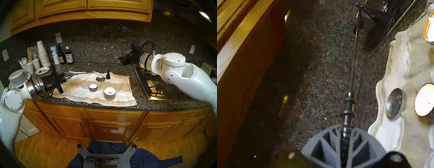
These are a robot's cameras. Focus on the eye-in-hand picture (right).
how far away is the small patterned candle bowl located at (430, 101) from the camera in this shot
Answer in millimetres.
207 mm
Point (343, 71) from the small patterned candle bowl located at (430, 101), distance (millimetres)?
584 mm
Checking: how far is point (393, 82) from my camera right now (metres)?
0.410 m
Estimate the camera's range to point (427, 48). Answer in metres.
0.303 m
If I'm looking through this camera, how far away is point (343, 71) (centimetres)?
78.0 cm
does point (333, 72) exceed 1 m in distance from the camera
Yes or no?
no
